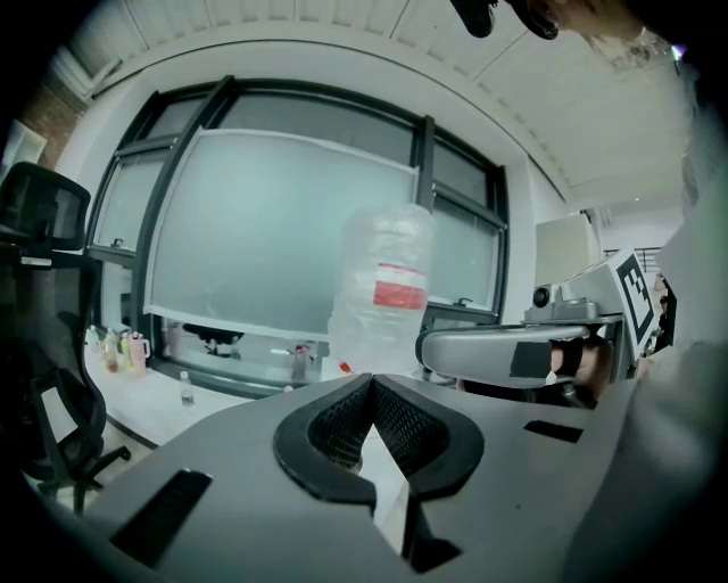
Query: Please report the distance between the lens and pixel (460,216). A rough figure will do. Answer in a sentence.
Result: I'd estimate 1178 millimetres.
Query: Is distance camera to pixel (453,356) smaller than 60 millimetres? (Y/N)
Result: N
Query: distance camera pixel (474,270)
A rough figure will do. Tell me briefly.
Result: Looks like 1246 millimetres.
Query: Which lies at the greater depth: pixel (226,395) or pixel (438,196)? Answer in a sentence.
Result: My answer is pixel (438,196).
